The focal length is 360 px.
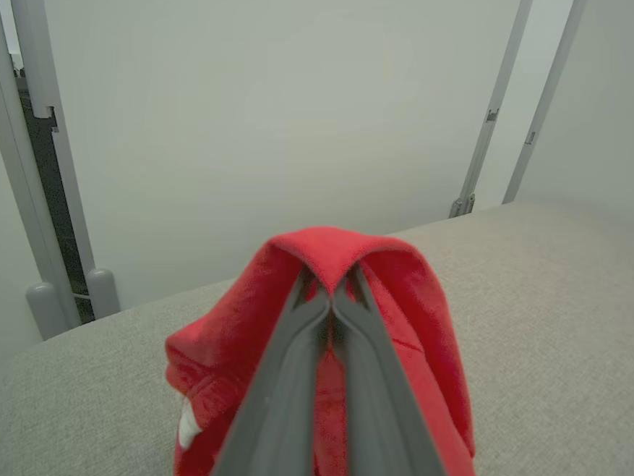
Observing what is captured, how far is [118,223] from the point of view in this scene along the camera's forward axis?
1.877 feet

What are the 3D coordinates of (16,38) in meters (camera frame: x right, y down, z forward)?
(-0.349, -0.231, 0.404)

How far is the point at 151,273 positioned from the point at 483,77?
921 mm

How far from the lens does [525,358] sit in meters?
0.32

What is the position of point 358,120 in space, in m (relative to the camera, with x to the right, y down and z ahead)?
(0.086, -0.248, 0.740)

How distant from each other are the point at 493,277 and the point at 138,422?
405 mm

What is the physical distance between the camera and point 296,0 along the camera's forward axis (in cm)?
55.3

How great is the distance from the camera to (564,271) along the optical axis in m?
0.46

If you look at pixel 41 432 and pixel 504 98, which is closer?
pixel 41 432

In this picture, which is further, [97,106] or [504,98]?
[504,98]

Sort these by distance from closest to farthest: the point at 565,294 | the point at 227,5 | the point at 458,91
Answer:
1. the point at 565,294
2. the point at 227,5
3. the point at 458,91

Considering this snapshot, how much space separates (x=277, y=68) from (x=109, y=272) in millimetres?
443

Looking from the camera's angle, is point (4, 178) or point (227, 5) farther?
point (227, 5)

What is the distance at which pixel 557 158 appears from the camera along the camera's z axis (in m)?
0.88

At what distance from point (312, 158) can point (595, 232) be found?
0.55m

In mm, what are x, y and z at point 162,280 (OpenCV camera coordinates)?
(-290, 79, 669)

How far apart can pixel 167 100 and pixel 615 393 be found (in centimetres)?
63.8

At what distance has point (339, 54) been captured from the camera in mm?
640

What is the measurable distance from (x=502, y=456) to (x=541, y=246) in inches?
15.31

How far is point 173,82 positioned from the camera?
1.698ft

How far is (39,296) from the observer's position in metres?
0.55

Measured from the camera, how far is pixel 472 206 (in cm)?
116.0

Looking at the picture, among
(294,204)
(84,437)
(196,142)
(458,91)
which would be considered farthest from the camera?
(458,91)
